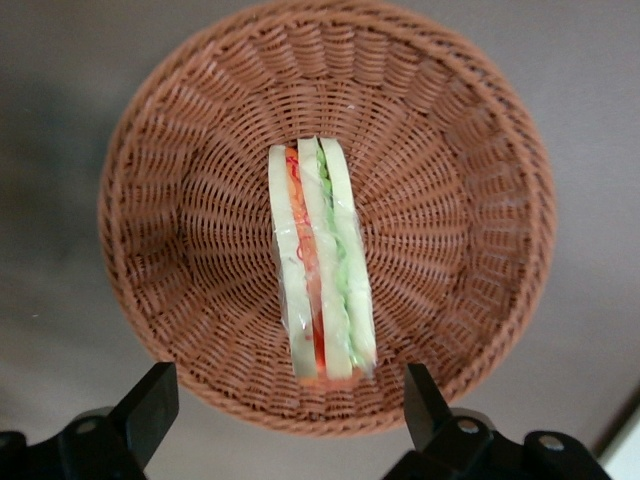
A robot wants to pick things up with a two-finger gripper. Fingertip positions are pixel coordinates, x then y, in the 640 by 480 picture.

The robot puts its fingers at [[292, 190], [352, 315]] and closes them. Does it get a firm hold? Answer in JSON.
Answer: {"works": false, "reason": "finger_hits_object"}

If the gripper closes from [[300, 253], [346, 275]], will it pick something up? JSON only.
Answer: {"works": false, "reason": "too_narrow"}

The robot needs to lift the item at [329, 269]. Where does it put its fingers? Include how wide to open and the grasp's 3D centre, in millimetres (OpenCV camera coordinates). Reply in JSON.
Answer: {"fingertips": [[267, 261], [381, 240]], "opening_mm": 68, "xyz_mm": [0, 3, 226]}

